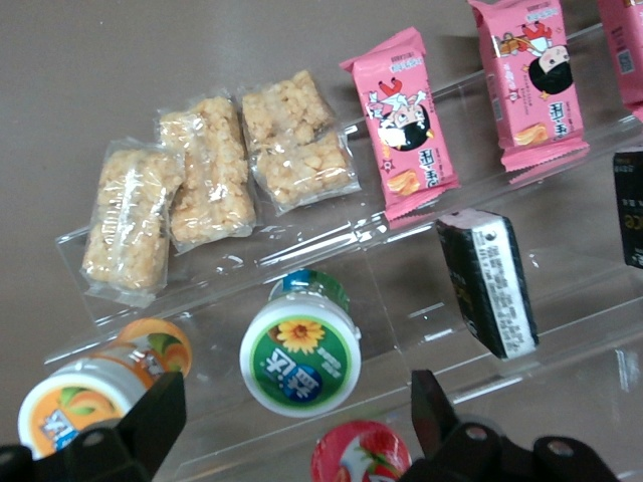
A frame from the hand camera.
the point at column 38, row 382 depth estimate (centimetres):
35.7
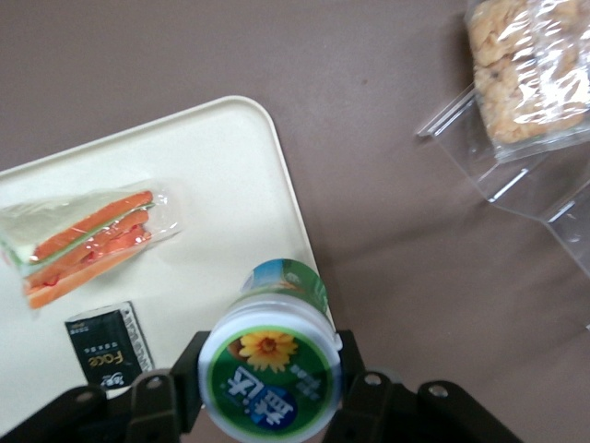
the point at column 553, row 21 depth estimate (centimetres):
22.9
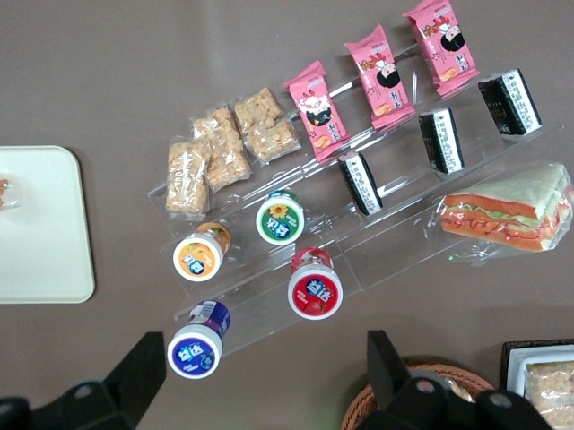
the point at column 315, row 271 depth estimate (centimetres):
34.0
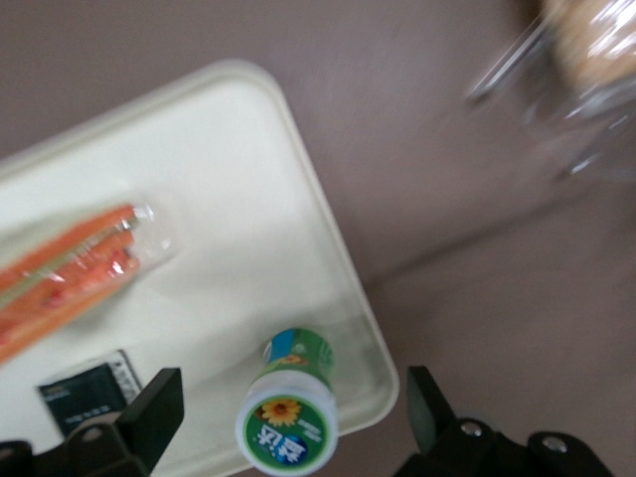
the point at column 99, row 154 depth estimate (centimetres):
26.0
